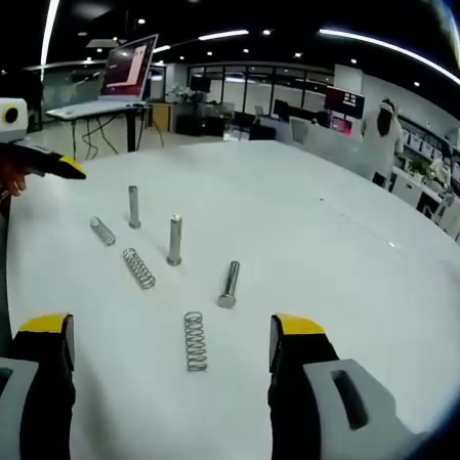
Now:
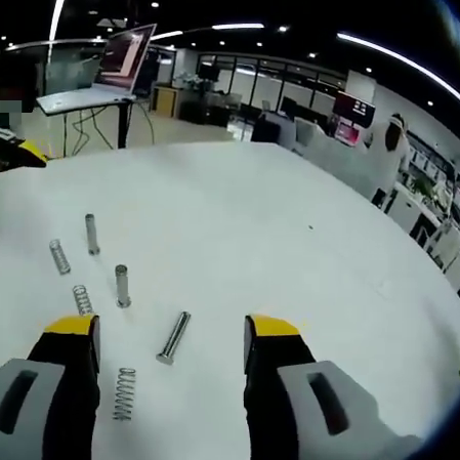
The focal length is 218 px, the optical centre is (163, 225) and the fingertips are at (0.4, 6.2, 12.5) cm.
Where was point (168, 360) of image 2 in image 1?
[230, 300]
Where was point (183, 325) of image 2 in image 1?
[235, 271]
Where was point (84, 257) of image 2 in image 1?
[126, 231]
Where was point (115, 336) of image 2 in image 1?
[171, 289]
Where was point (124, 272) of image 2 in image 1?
[180, 223]
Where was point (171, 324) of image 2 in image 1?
[224, 271]
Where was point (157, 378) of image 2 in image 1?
[222, 320]
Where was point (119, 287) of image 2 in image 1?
[173, 242]
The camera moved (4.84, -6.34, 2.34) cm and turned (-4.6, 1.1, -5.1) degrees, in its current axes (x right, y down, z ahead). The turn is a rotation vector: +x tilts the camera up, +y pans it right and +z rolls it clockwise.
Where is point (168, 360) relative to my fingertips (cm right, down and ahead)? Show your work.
In image 1: (230, 300)
Lens distortion: too large to triangulate
Estimated depth: about 17.5 cm
Right of the camera: about 0.5 cm
Down from the camera: about 12.5 cm
From the fingertips = (right, down, depth) - fingertips = (0.5, 12.5, 17.5) - (0.4, 6.2, 12.5) = (0.1, 6.3, 5.0) cm
If I closed now, would that point be between the fingertips? no
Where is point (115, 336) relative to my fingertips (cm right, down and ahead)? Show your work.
In image 1: (171, 289)
Lens distortion: too large to triangulate
Estimated depth: about 19.2 cm
Right of the camera: about -4.8 cm
Down from the camera: about 11.0 cm
From the fingertips = (right, down, depth) - fingertips = (-4.8, 11.0, 19.2) - (0.4, 6.2, 12.5) = (-5.2, 4.8, 6.7) cm
If I closed now, would that point be between the fingertips? no
